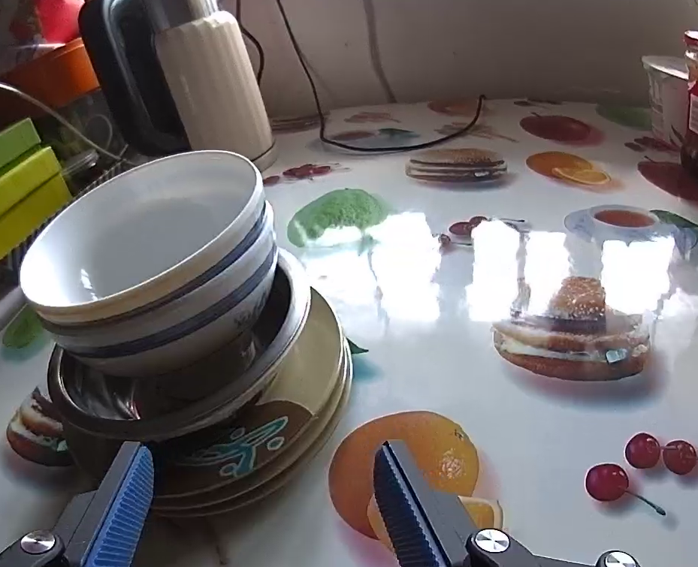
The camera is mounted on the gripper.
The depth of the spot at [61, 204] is 19.1 inches.
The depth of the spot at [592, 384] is 7.9 inches.
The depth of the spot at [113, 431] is 6.0 inches.
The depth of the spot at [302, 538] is 6.5 inches.
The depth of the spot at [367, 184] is 15.9 inches.
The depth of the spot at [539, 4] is 19.1 inches.
